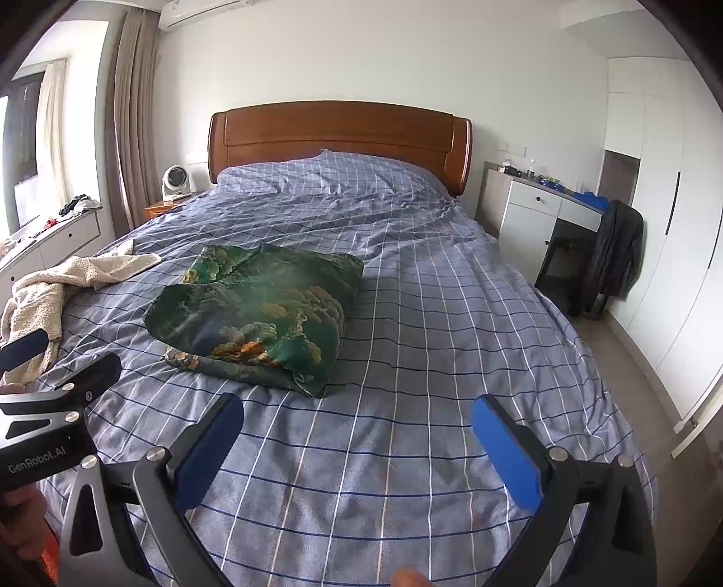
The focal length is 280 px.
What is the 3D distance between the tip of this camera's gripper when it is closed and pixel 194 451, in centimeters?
8.1

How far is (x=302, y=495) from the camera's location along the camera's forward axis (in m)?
0.23

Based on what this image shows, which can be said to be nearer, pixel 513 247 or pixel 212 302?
pixel 212 302

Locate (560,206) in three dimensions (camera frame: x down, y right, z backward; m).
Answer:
(-0.705, 1.330, -1.350)

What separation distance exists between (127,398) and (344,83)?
200.5 cm

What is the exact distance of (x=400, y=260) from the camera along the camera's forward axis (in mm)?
719

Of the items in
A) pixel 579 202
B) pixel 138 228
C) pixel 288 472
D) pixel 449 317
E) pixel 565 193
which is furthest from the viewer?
pixel 565 193

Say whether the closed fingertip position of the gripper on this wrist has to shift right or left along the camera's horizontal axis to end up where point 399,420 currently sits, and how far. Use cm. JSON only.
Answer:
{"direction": "right", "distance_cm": 5.1}

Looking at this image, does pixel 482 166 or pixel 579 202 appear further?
pixel 482 166

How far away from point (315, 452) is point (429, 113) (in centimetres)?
191.3

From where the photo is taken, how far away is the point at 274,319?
12.71 inches

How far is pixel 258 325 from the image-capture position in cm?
31.1

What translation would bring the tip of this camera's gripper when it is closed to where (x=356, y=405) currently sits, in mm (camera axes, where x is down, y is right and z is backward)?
(79, -3, -206)

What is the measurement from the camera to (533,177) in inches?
63.22

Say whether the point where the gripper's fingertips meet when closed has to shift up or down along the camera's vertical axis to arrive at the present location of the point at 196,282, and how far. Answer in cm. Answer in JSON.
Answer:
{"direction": "up", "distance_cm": 8.3}

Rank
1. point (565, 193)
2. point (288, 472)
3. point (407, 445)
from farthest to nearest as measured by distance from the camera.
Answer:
point (565, 193)
point (407, 445)
point (288, 472)

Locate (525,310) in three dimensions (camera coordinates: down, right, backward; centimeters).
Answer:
(-0.7, 38.5, -55.2)

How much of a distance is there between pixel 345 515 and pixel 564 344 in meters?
0.51

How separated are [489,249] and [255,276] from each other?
31.93 inches

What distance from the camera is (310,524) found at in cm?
20.7

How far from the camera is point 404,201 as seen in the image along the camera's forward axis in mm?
1293

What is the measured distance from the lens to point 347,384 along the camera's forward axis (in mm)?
362

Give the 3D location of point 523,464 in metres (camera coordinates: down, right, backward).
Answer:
(0.046, 0.050, -0.063)

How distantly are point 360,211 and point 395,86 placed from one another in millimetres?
1138

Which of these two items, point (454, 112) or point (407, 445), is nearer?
point (407, 445)

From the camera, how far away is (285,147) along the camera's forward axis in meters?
1.54

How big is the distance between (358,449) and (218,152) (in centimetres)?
205.1
